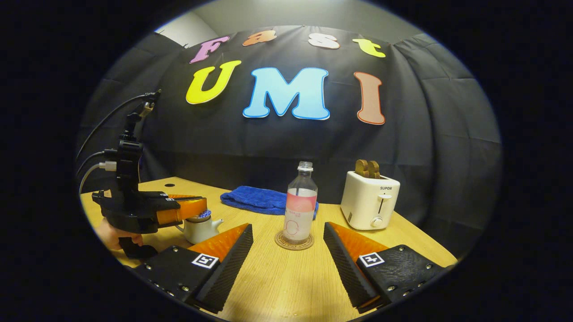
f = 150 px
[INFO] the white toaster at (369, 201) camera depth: 29.0 centimeters
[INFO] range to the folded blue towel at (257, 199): 44.3 centimeters
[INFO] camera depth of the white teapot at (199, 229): 18.8 centimeters
